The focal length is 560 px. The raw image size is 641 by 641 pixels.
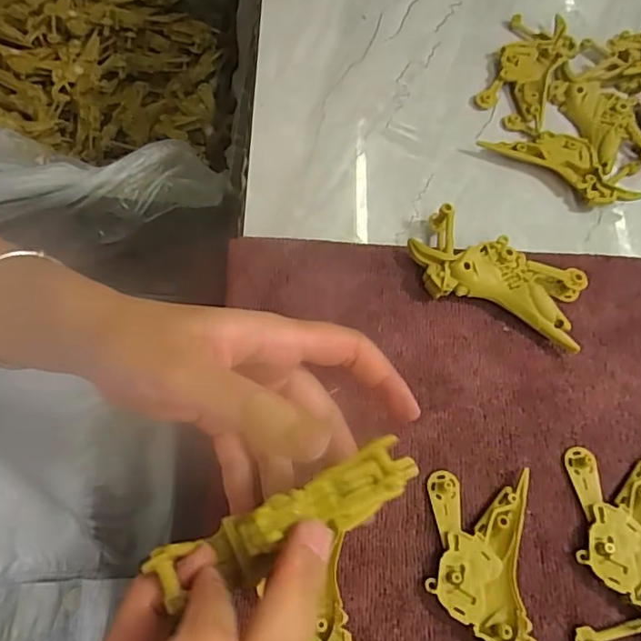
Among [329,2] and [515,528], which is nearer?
[515,528]

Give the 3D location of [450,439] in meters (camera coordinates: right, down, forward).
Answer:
(0.068, 0.063, 0.300)

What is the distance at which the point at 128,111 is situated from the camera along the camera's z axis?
25.67 inches

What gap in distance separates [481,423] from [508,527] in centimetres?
5.3

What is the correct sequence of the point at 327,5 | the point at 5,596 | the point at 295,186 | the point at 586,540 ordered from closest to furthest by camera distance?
the point at 5,596, the point at 586,540, the point at 295,186, the point at 327,5

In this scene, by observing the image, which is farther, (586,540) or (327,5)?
(327,5)

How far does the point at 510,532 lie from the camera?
27.7 cm

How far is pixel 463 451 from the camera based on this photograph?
11.74 inches

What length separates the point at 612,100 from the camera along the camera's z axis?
0.384 meters

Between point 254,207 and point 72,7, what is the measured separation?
0.553 m

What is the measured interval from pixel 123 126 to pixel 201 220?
0.278m

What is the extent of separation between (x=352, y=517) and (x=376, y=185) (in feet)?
0.730

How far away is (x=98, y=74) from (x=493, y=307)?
610 mm

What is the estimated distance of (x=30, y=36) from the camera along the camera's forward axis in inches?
26.72

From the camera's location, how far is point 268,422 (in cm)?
18.6

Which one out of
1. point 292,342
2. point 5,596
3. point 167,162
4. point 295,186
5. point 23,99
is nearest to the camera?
point 292,342

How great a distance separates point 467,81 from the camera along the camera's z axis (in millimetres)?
397

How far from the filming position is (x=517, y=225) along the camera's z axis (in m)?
0.361

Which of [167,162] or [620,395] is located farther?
[167,162]

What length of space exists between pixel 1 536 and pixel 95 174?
11.95 inches

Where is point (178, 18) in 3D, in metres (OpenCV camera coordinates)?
(-0.190, -0.403, 0.724)

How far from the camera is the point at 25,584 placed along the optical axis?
0.881ft

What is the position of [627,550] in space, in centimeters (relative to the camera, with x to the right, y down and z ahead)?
(14.7, 11.1, 27.9)
